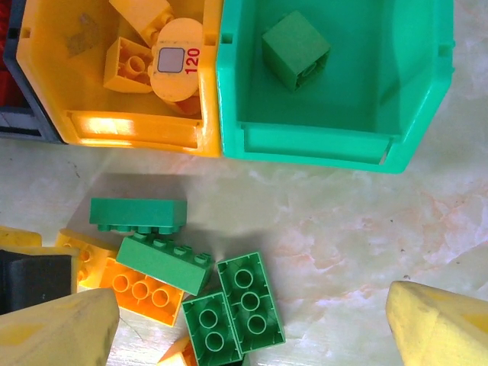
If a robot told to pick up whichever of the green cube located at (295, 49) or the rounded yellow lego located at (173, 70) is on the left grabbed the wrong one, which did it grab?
the green cube

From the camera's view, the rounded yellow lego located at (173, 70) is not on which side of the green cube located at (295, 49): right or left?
right

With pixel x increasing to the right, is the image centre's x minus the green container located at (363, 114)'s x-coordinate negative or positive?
negative

